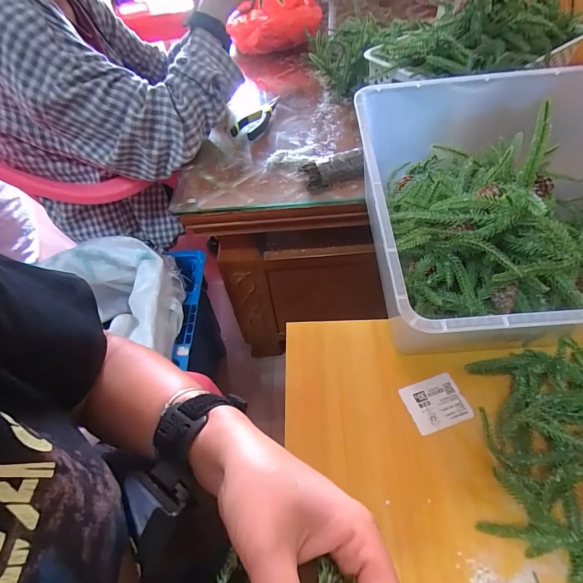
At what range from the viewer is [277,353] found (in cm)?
93.6

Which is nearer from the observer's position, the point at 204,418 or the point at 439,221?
the point at 204,418

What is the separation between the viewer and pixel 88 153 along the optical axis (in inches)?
23.35

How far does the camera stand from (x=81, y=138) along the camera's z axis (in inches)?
22.45

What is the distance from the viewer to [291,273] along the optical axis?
685 millimetres

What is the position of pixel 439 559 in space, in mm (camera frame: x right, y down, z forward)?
(119, 215, 275)

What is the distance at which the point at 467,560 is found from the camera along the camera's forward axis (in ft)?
0.892

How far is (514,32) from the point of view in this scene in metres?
0.466

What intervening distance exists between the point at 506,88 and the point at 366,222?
0.235 metres

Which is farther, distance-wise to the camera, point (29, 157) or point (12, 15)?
point (29, 157)

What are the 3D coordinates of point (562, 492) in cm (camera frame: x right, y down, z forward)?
(22.4, 16.6, 28.3)

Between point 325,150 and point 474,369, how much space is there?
421 millimetres

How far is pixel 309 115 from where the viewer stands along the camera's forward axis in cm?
67.0

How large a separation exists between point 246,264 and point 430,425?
421mm

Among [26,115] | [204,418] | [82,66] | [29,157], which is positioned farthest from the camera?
[29,157]

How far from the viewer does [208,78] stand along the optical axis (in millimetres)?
556

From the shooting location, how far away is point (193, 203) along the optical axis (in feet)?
1.731

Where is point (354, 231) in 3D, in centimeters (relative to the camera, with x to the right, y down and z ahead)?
(11.6, -10.9, 62.8)

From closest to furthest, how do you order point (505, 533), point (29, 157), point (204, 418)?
1. point (204, 418)
2. point (505, 533)
3. point (29, 157)

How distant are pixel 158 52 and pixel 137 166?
1.215 ft

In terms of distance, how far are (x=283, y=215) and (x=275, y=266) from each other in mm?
146

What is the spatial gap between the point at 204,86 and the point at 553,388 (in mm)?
615

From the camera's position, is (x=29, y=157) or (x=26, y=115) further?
(x=29, y=157)
